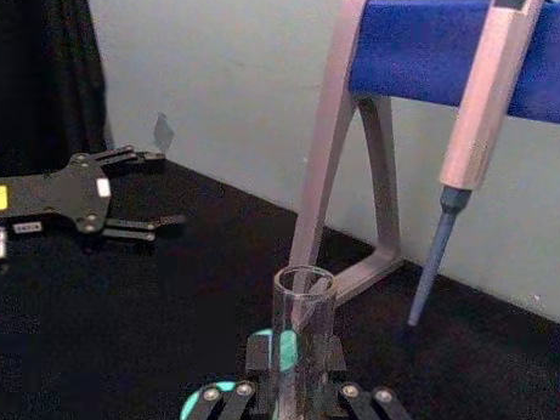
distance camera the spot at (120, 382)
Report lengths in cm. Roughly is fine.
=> The spot at (120, 382) sits about 36 cm away.
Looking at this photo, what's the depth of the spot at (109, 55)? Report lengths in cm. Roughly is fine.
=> Around 89 cm.
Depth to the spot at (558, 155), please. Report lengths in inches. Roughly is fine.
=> Roughly 15 in from the viewpoint.
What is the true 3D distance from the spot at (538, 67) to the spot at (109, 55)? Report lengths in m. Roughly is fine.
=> Approximately 0.81 m.
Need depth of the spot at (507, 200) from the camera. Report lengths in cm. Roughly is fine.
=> Looks like 44 cm.
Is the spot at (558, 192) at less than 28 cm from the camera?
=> Nope.
